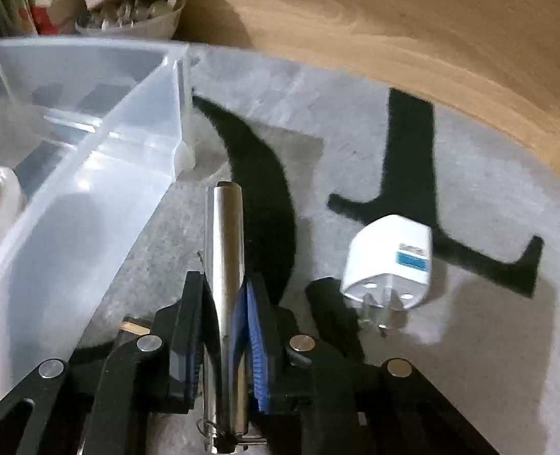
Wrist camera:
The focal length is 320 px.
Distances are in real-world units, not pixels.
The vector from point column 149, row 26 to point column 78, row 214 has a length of 180 millimeters.
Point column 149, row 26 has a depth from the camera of 215 millimeters.
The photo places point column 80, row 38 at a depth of 118 millimeters.
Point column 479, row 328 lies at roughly 148 millimeters from the camera.
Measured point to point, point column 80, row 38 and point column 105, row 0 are 145 millimeters apart.
